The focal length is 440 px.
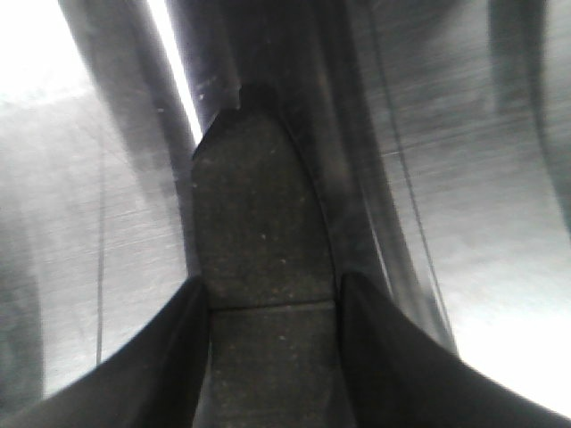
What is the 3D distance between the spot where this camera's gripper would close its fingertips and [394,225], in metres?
0.06

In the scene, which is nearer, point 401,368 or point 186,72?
point 401,368

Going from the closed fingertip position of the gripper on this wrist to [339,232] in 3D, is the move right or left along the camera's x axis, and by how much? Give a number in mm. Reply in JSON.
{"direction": "right", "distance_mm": 23}

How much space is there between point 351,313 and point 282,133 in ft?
0.15

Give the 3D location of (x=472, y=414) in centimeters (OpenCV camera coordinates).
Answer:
(2.7, 3.0, 6.1)

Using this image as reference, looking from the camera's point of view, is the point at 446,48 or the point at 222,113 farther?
the point at 446,48

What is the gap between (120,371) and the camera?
74 mm

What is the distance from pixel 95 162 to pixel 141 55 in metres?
0.04

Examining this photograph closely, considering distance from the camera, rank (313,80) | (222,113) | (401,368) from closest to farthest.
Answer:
1. (401,368)
2. (222,113)
3. (313,80)

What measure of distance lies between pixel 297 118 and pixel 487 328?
0.346 feet

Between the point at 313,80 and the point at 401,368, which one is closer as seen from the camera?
the point at 401,368

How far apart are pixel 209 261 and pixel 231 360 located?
0.03 metres

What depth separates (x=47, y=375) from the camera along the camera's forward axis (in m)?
0.17

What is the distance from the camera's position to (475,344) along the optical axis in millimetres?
167

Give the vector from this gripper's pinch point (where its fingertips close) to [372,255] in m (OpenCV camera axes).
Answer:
(0.036, -0.007, 0.043)

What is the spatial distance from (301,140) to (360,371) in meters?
0.08

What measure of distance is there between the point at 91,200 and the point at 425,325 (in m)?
0.13

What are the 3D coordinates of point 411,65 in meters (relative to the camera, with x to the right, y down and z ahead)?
(0.048, -0.045, 0.154)

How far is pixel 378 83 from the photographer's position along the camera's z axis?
0.15 m

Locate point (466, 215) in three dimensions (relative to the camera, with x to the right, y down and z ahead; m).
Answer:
(0.070, 0.008, 0.161)

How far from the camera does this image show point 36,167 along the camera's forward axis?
0.16 metres

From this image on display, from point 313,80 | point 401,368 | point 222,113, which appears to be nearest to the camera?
point 401,368

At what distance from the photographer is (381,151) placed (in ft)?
0.52

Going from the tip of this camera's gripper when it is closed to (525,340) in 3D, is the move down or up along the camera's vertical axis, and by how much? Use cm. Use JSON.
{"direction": "down", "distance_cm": 2.4}

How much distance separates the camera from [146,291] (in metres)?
0.17

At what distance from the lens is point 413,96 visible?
15.6 centimetres

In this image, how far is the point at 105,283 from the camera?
0.552 feet
